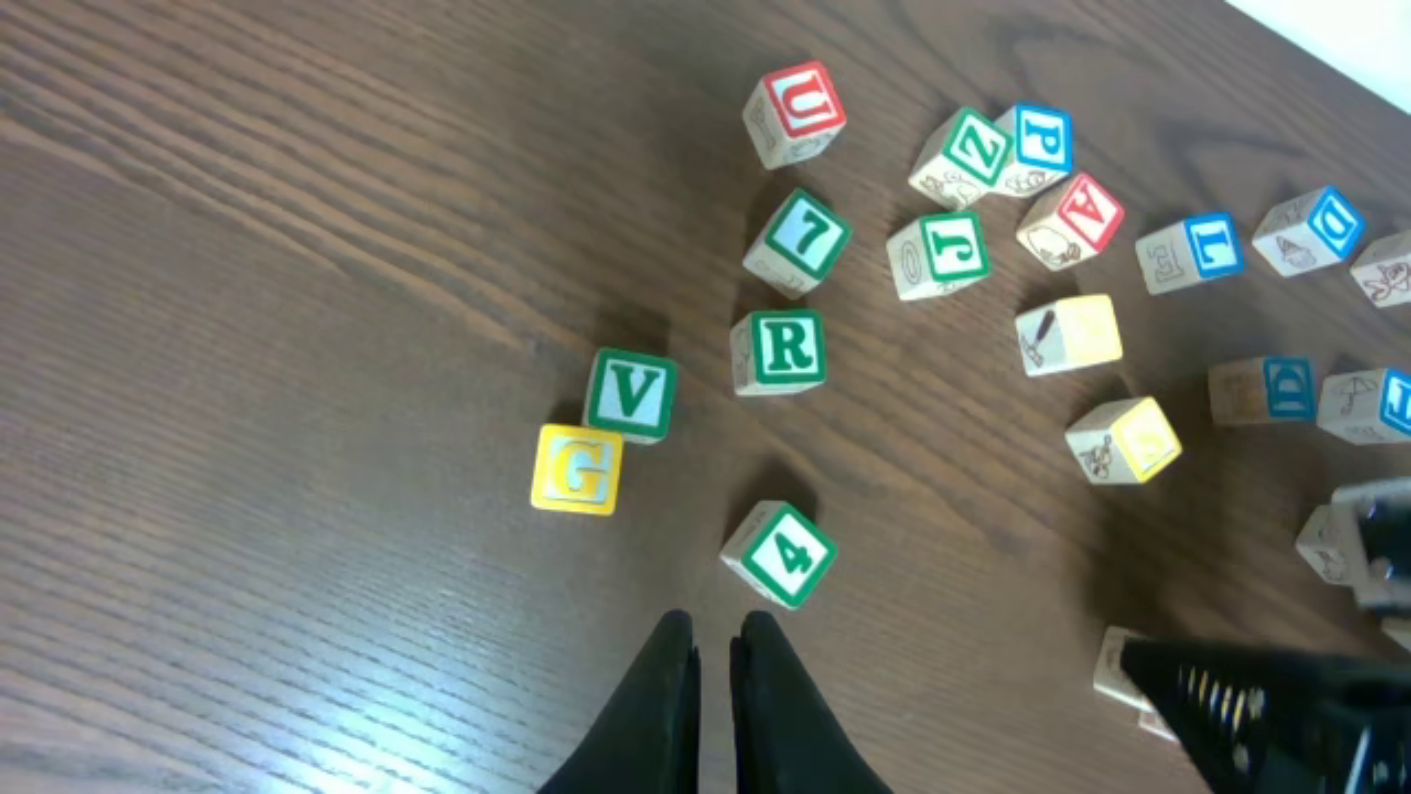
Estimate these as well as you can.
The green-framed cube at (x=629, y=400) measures 3.2 cm across.
